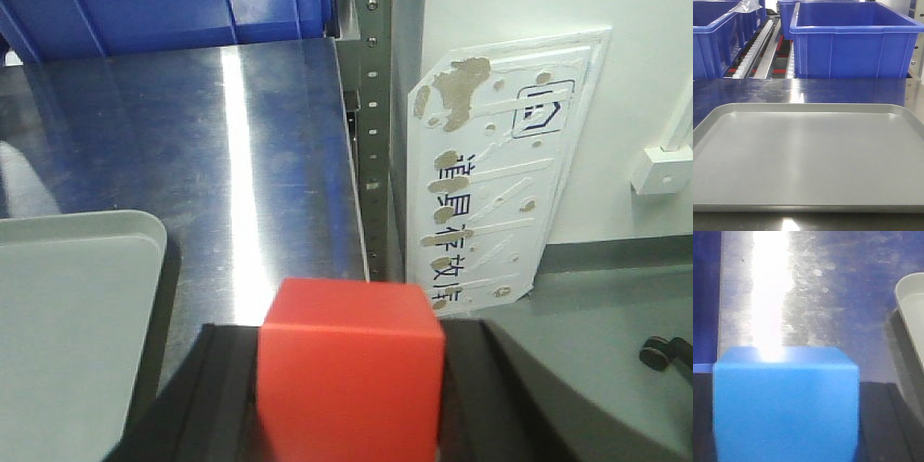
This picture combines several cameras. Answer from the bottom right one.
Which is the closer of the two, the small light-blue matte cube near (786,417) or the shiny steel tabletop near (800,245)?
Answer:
the small light-blue matte cube
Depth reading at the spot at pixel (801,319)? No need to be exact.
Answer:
0.34 m
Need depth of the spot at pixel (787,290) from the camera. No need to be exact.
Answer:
0.36 m
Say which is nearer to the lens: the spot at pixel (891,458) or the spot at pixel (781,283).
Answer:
the spot at pixel (891,458)
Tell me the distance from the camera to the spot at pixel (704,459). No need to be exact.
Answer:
0.08 m
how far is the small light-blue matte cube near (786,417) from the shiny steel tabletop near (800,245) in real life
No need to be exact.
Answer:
0.33 m
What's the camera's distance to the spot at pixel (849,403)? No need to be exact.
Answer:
0.10 m
